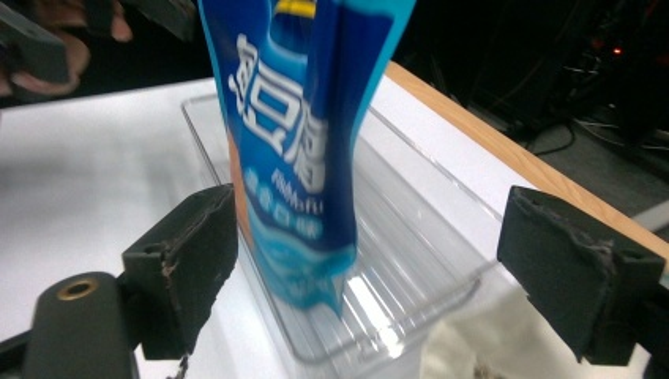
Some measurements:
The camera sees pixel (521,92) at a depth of 148cm.
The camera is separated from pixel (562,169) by 146cm.
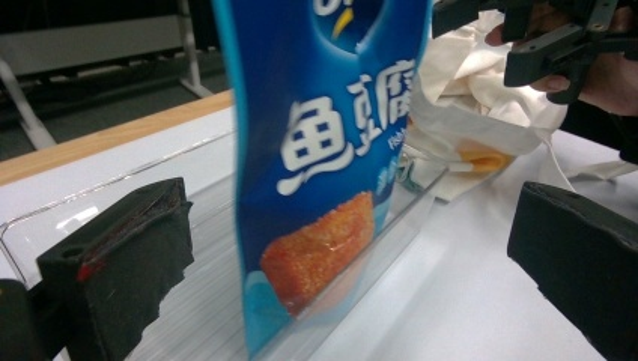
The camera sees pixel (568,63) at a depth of 19cm.
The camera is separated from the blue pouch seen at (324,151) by 15cm.
